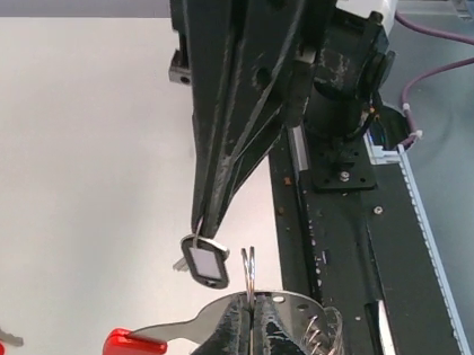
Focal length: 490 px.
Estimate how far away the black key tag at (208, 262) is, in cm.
25.1
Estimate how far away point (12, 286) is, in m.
0.454
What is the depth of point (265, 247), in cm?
49.5
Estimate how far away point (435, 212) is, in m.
0.524
